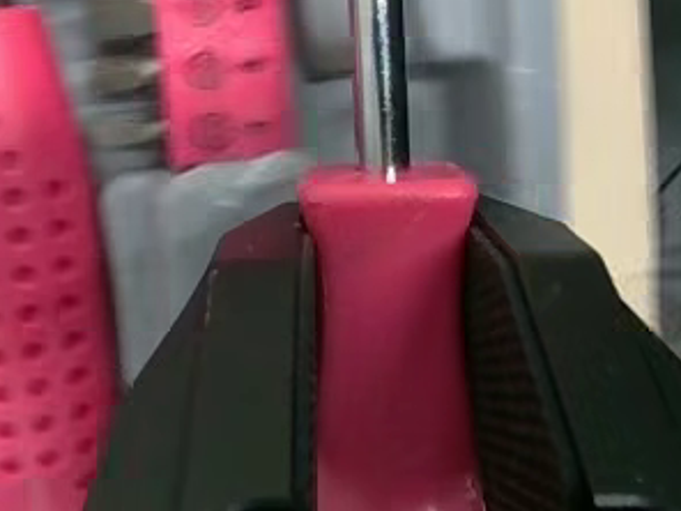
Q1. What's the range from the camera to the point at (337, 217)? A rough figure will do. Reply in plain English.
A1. The point at (337, 217) appears at a camera distance of 9 centimeters.

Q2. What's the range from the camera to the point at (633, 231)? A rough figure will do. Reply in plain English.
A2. The point at (633, 231) appears at a camera distance of 14 centimeters.

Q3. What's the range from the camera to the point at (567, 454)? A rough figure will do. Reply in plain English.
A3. The point at (567, 454) appears at a camera distance of 6 centimeters.

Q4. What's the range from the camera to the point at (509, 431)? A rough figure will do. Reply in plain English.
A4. The point at (509, 431) appears at a camera distance of 8 centimeters.

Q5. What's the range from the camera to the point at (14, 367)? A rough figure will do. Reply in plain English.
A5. The point at (14, 367) appears at a camera distance of 11 centimeters.

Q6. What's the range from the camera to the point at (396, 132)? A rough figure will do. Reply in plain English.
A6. The point at (396, 132) appears at a camera distance of 9 centimeters.

